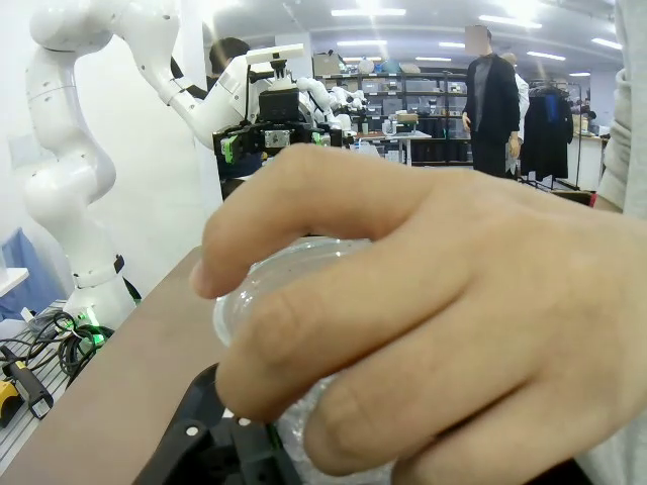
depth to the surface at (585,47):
416.8 cm
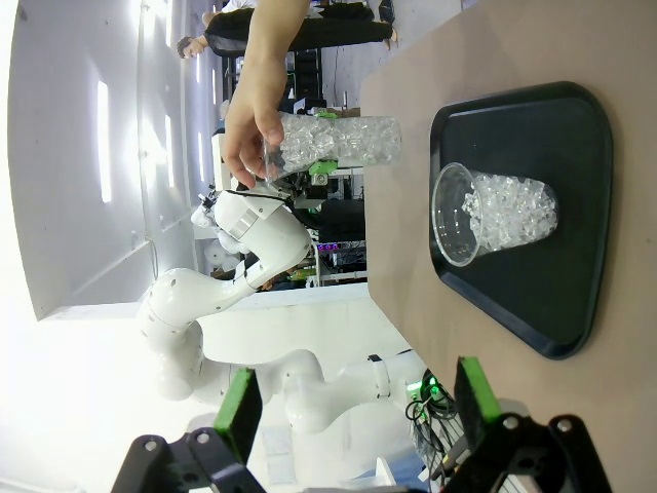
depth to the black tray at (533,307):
40.4 cm
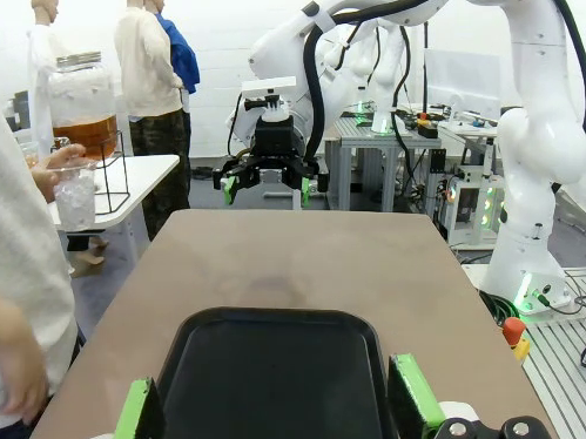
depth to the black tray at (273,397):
45.3 cm
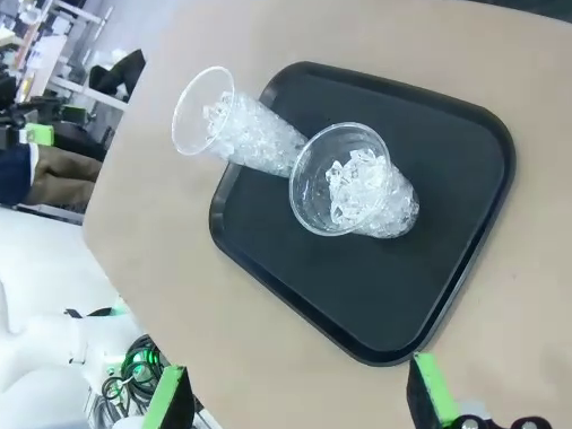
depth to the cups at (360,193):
31.8 cm
